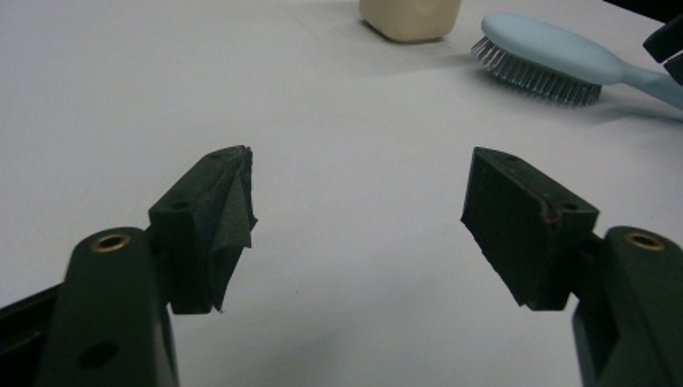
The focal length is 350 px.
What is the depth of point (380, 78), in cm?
28.4
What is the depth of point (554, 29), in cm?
29.2
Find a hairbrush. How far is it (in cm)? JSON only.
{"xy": [548, 50], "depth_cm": 27.6}
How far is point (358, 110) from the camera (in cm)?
24.5
